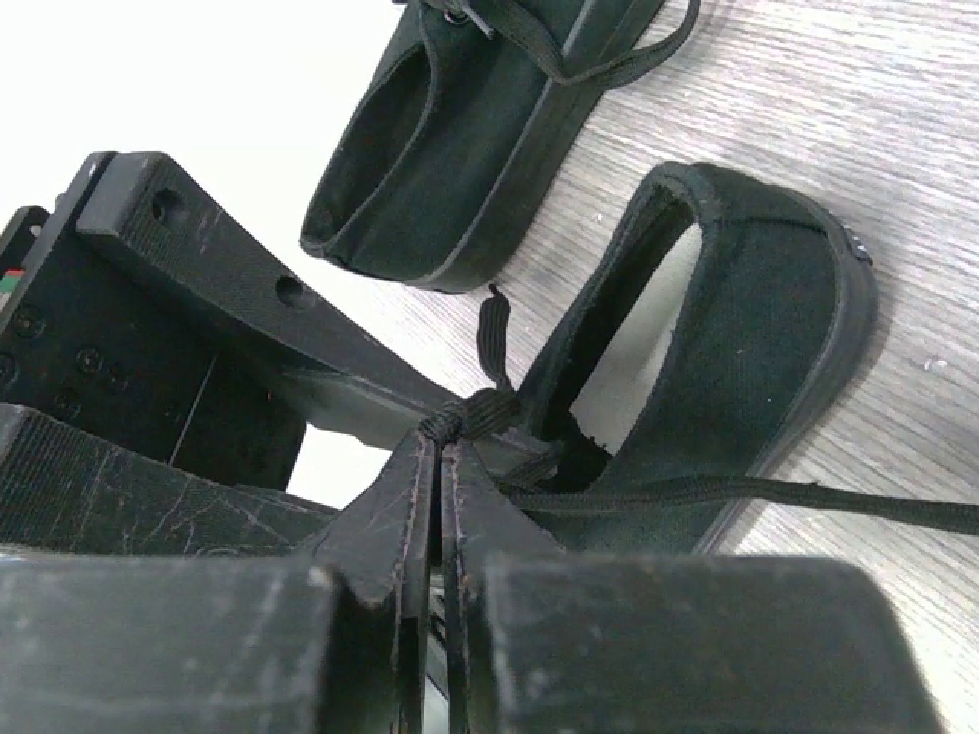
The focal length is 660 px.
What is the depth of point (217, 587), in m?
0.033
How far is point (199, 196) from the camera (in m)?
0.139
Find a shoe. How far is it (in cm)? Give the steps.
Pixel: (473, 113)
Opposite edges: (393, 38), (556, 169)
Size in the image = √((556 - 393)² + (169 - 38)²) = 209 px
Real size ≈ 7.8 cm
Depth = focal length · real size / size in the image = 660 · 7.8 / 209 = 24.6 cm
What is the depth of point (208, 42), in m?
0.540
